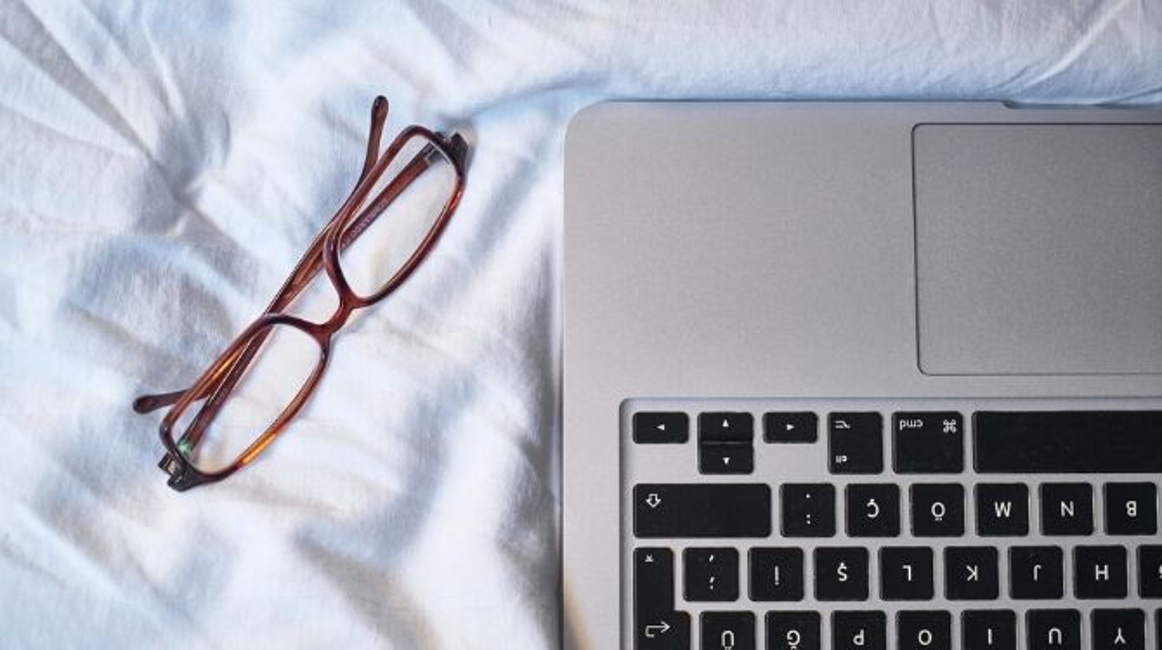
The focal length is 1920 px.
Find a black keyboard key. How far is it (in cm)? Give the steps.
Location: (701, 510)
Edges: (633, 510), (770, 510)
Size in the image = 770 - 633 = 137 px
Physical size ≈ 4.0 cm
Depth = focal length * physical size / size in the image = 1920 * 4.0 / 137 = 56.1 cm
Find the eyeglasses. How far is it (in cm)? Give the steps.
Location: (297, 344)
Edges: (172, 486), (453, 136)
Size in the image = sqrt((453 - 172)^2 + (486 - 136)^2) = 449 px
Physical size ≈ 13.8 cm
Depth = focal length * physical size / size in the image = 1920 * 13.8 / 449 = 59.0 cm
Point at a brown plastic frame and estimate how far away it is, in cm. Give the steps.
Location: (293, 288)
Edges: (169, 482), (443, 136)
Size in the image = sqrt((443 - 169)^2 + (482 - 136)^2) = 441 px
Physical size ≈ 13.5 cm
Depth = focal length * physical size / size in the image = 1920 * 13.5 / 441 = 58.8 cm
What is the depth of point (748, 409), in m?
0.567
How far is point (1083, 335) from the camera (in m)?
0.571
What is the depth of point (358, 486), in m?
0.581
